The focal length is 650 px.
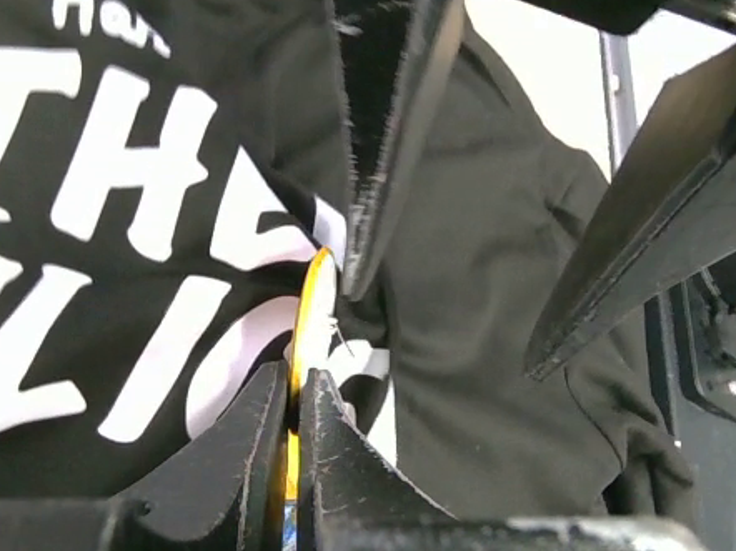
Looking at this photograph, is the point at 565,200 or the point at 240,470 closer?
the point at 240,470

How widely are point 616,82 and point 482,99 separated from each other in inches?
7.70

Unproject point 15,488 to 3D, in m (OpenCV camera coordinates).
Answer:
(-0.076, 0.046, 0.135)

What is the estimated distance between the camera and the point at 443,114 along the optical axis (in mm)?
291

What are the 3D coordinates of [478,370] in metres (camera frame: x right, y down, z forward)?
(0.042, 0.036, 0.250)

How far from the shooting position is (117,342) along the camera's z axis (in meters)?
0.16

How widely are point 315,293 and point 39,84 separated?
94 millimetres

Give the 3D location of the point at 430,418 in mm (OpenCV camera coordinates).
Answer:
(22, 50, 228)

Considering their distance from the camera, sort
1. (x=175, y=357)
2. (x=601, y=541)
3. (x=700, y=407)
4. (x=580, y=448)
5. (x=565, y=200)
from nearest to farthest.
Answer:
(x=601, y=541) → (x=175, y=357) → (x=580, y=448) → (x=565, y=200) → (x=700, y=407)

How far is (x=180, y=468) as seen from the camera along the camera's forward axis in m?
0.09

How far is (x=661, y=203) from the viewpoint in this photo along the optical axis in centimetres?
11.0

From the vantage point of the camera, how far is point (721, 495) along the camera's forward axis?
35.8cm

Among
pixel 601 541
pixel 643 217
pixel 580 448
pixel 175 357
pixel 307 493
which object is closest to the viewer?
pixel 601 541

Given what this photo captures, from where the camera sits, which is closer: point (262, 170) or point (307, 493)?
point (307, 493)

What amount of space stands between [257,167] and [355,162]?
0.281ft

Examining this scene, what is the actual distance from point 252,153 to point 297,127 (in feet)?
0.09

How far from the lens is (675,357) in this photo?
1.246 feet

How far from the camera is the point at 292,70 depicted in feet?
0.77

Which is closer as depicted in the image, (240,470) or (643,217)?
(240,470)

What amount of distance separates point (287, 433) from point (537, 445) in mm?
172

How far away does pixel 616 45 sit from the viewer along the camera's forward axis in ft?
1.60

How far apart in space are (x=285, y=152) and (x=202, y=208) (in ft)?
0.15

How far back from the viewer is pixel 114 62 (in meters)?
0.18
